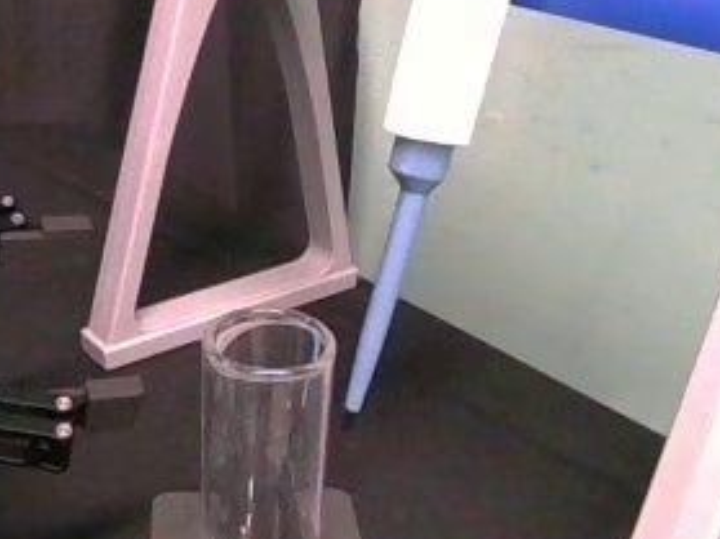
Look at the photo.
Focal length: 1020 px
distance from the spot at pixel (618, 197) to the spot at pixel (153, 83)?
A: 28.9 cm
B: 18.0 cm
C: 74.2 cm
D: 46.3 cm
D
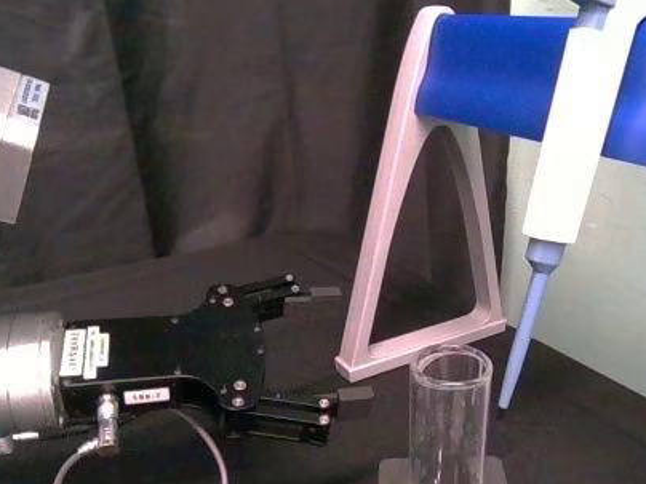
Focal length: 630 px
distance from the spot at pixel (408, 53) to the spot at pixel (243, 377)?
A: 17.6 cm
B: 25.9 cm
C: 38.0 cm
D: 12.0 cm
B
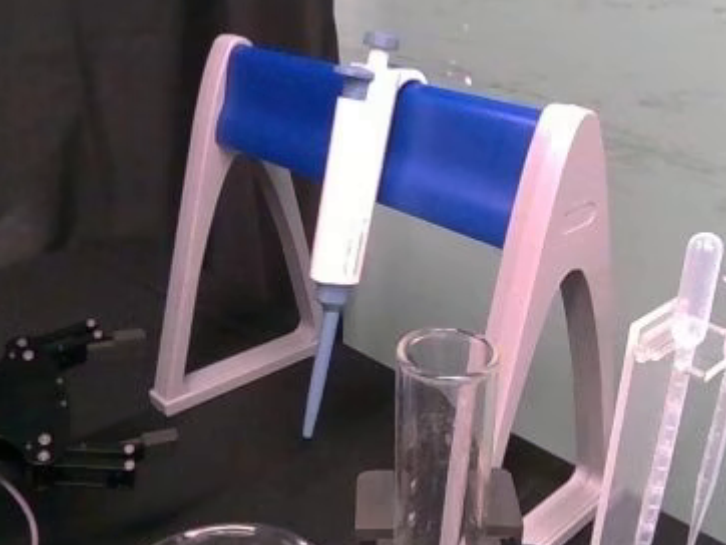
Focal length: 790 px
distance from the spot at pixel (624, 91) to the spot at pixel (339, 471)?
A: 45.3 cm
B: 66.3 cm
A
